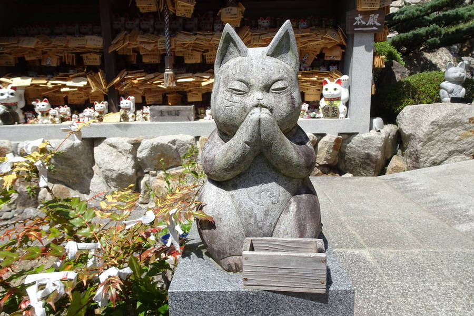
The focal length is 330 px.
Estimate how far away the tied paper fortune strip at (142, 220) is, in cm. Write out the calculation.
Edge pixels: (125, 228), (155, 215)
True size ~ 18.4 cm
Size in pixels = sqrt((155 - 125)**2 + (228 - 215)**2) = 33 px
Distance from the camera = focal length * true size / size in pixels = 330 * 18.4 / 33 = 184.0 cm
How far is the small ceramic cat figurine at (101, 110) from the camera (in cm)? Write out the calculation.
Edge pixels: (97, 101), (97, 118)
True size ~ 30.4 cm
Size in pixels = 118 - 101 = 17 px
Distance from the camera = focal length * true size / size in pixels = 330 * 30.4 / 17 = 590.1 cm
